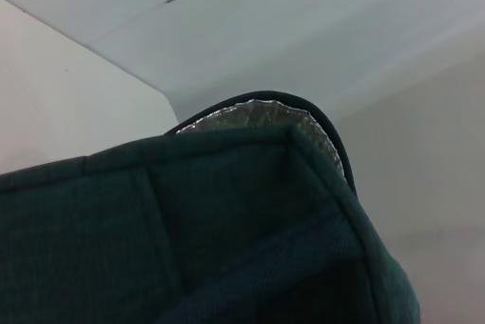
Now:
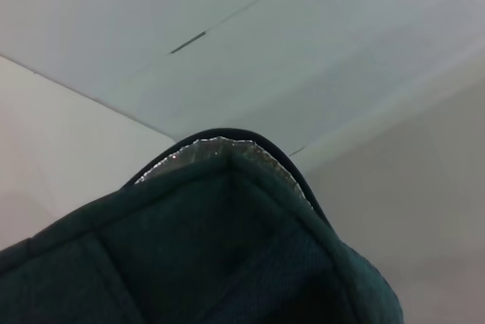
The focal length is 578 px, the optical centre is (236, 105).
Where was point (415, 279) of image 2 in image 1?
[395, 248]
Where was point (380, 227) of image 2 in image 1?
[365, 195]
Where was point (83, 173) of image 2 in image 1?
[71, 119]
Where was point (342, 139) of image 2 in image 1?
[334, 106]
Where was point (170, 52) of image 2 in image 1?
[166, 1]
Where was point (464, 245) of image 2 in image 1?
[446, 217]
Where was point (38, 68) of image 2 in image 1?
[28, 7]
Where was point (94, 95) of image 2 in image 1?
[85, 42]
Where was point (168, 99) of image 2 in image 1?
[161, 52]
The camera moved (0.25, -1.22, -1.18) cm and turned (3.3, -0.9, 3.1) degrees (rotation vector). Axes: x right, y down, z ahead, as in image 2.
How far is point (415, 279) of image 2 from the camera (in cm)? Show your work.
In image 1: (395, 248)
Lens distortion: small
Without the rotation = (395, 248) rotated by (-3.3, 0.9, -3.1) degrees = (416, 275)
Disparity in y = 275 - 279 = -4 px, too small to triangulate
Depth ~ 148.0 cm
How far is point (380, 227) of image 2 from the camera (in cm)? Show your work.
In image 1: (365, 195)
Lens distortion: small
Without the rotation = (365, 195) rotated by (-3.3, 0.9, -3.1) degrees = (382, 222)
Disparity in y = 222 - 227 = -5 px, too small to triangulate
Depth ~ 149.7 cm
